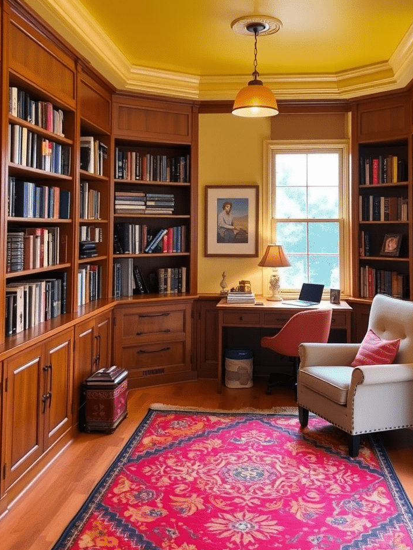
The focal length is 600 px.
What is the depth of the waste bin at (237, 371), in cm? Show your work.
Edge pixels: (239, 349), (239, 388)
Physical size ≈ 37.6 cm
Size in the image = 388 - 349 = 39 px
Depth = focal length × physical size / size in the image = 600 × 37.6 / 39 = 578.5 cm
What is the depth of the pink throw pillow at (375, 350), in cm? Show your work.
Edge pixels: (351, 365), (399, 339)
Physical size ≈ 40.5 cm
Size in the image = √((399 - 351)² + (365 - 339)²) = 55 px
Depth = focal length × physical size / size in the image = 600 × 40.5 / 55 = 441.8 cm
